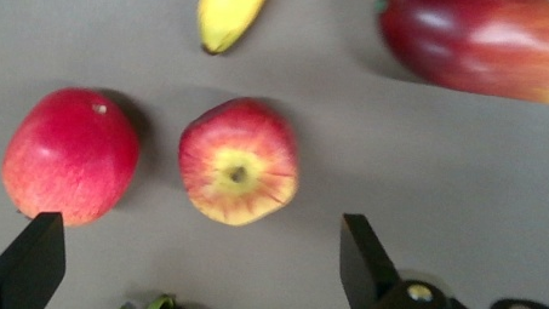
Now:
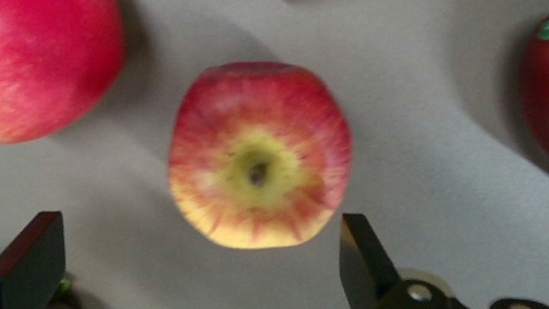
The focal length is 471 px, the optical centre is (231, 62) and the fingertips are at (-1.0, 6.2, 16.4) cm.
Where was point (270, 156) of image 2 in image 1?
[238, 160]
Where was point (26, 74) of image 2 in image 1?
[83, 176]
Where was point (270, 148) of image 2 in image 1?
[237, 156]
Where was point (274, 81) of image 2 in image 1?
[220, 117]
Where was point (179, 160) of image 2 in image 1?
[190, 186]
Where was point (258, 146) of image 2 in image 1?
[230, 158]
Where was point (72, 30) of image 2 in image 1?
[97, 140]
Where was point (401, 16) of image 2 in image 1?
[301, 30]
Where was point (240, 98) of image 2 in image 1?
[205, 135]
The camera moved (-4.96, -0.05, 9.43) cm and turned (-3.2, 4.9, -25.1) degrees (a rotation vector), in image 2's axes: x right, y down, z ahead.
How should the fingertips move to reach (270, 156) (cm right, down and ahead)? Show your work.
Match in image 1: (238, 160)
Lens distortion: small
Without the rotation = (238, 160) rotated by (3.2, -4.9, 25.1) degrees = (163, 119)
Shift in x = 163 - 270 = -107 px
Pixels from centre = 163 - 231 = -68 px
Depth = (focal length × move right - pixels from centre × move ahead) / shift = (471 × (-4.96) - (-68) × 9.43) / (-107) = (-2336.16 - (-641.24)) / (-107) = -1694.92 / (-107) = 15.8 cm
Right of the camera = (x - centre x) × depth / focal length = (270 - 231) × 15.8 / 471 = 1.3 cm
Down from the camera = (y - centre y) × depth / focal length = (156 - 62) × 15.8 / 471 = 3.2 cm
Offset = (right, down, depth) - fingertips = (1.3, 3.2, 15.8) - (-1.0, 6.2, 16.4) = (2.3, -3.0, -0.6) cm
Would closing now pinch that exact spot? no
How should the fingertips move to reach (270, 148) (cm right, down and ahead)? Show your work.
Match in image 1: (237, 156)
Lens distortion: small
Without the rotation = (237, 156) rotated by (3.2, -4.9, 25.1) degrees = (163, 115)
Shift in x = 163 - 270 = -107 px
Pixels from centre = 163 - 231 = -68 px
Depth = (focal length × move right - pixels from centre × move ahead) / shift = (471 × (-4.96) - (-68) × 9.43) / (-107) = (-2336.16 - (-641.24)) / (-107) = -1694.92 / (-107) = 15.8 cm
Right of the camera = (x - centre x) × depth / focal length = (270 - 231) × 15.8 / 471 = 1.3 cm
Down from the camera = (y - centre y) × depth / focal length = (148 - 62) × 15.8 / 471 = 2.9 cm
Offset = (right, down, depth) - fingertips = (1.3, 2.9, 15.8) - (-1.0, 6.2, 16.4) = (2.3, -3.3, -0.6) cm
Would closing now pinch that exact spot? no
